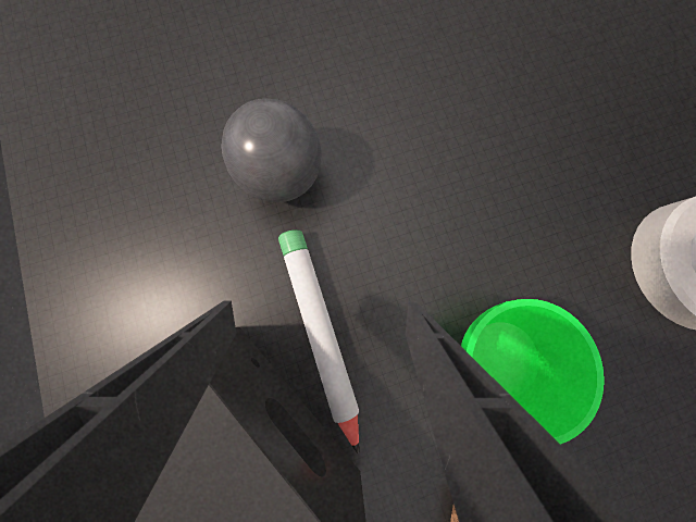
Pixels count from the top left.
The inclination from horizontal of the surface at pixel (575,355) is 74 degrees.
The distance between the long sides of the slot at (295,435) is 2.0 centimeters.
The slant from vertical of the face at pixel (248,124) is 79 degrees.
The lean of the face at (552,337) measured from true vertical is 26 degrees.
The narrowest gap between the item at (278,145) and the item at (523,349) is 12.3 centimeters.
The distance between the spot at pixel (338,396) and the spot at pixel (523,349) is 12.0 centimeters.
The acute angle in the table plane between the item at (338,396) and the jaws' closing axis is 71 degrees.
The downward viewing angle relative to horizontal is 81 degrees.
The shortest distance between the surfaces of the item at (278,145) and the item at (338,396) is 1.8 centimeters.
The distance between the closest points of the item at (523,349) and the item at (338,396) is 6.2 centimeters.
